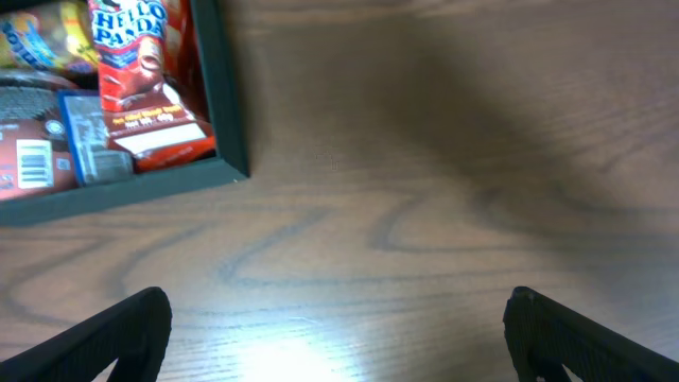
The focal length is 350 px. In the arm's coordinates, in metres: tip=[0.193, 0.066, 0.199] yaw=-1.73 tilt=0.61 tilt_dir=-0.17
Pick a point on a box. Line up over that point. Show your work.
Box: pixel (220, 170)
Spot straight below the gripper: (334, 273)
Offset right in the picture ≈ -0.088 m
Offset up in the picture ≈ 0.077 m
Picture right, in the arm's axes = (cos(yaw), sin(yaw)) = (cos(-1.73), sin(-1.73)) = (-0.159, -0.987)
Picture up, in the arm's axes = (-sin(yaw), cos(yaw)) = (0.987, -0.159)
Move = offset right × picture right + offset up × picture up = -0.088 × (-0.159, -0.987) + 0.077 × (0.987, -0.159) = (0.090, 0.075) m
Goal = tip + move = (0.193, 0.066) + (0.090, 0.075) = (0.283, 0.141) m
Length of the move = √(0.090² + 0.075²) = 0.117 m
Lined up before the move (within 0.02 m)? 0.117 ≥ 0.02, so no
